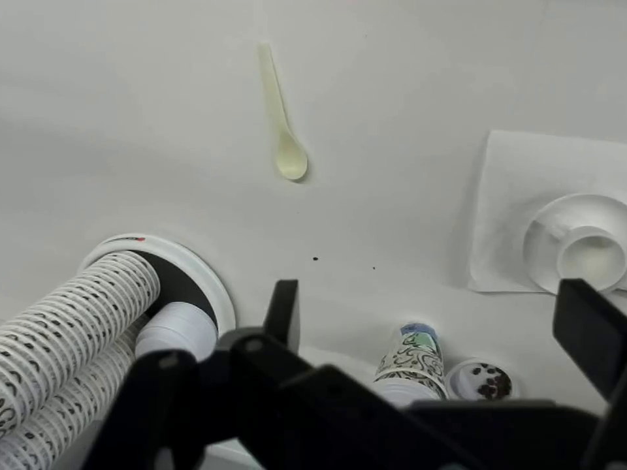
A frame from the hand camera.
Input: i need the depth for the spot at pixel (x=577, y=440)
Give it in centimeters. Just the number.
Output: 8.4
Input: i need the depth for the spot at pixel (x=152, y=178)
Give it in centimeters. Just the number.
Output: 60.9
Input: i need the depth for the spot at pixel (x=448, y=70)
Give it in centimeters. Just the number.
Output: 46.3
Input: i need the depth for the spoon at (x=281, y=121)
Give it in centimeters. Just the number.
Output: 53.1
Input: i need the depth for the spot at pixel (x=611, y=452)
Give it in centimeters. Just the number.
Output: 7.1
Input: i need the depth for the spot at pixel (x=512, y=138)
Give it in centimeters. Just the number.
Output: 47.1
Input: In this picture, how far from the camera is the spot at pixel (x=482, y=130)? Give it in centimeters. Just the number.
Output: 47.7
